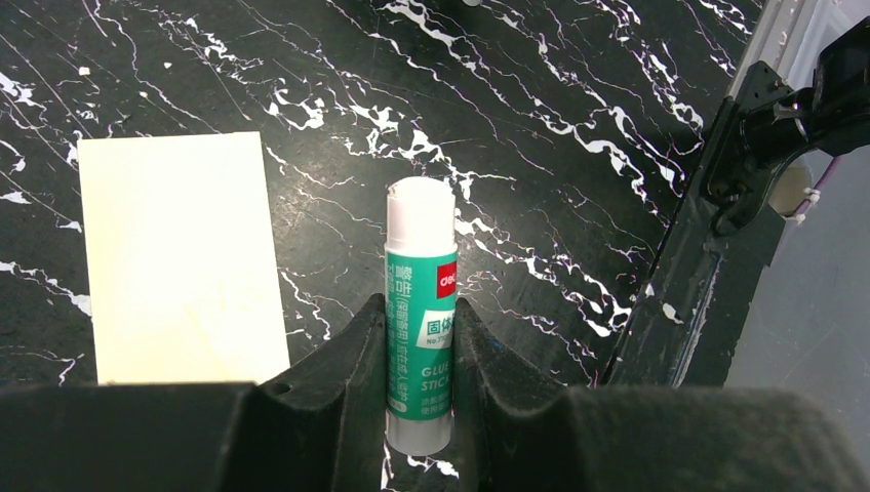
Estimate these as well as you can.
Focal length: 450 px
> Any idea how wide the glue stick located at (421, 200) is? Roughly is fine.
I'd put it at 17 mm.
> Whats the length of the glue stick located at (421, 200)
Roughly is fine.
I make the glue stick located at (421, 200) about 73 mm.
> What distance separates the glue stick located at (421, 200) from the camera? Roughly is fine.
Close to 107 mm.
